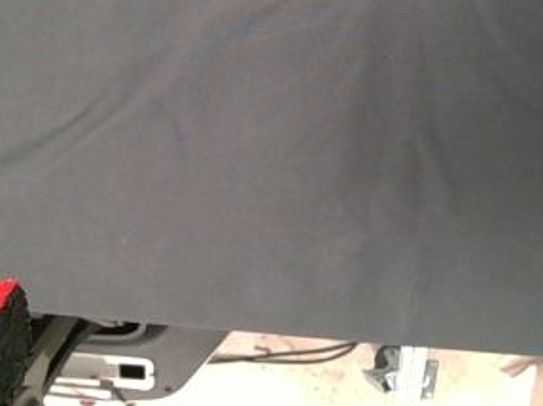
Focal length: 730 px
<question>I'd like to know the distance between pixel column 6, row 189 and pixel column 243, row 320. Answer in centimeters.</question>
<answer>I'd say 10.0 centimeters.</answer>
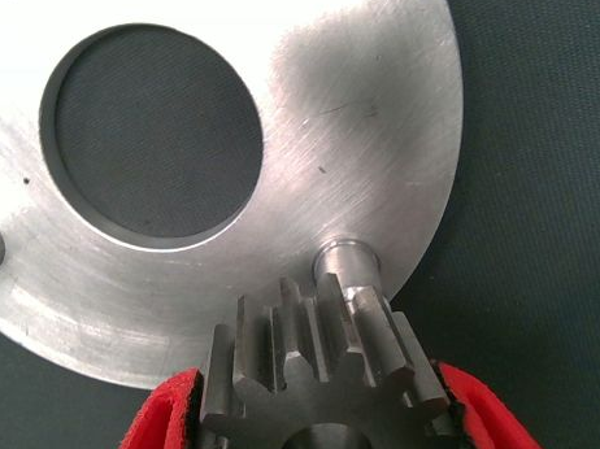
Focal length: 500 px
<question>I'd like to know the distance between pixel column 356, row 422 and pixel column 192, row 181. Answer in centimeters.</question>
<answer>I'd say 6.9 centimeters.</answer>
